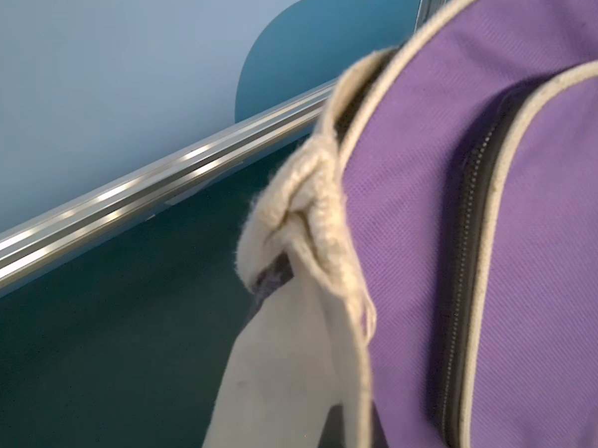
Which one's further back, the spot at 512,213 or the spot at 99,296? spot at 99,296
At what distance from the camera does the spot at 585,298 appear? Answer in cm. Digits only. 9
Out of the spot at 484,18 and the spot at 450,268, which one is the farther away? spot at 450,268
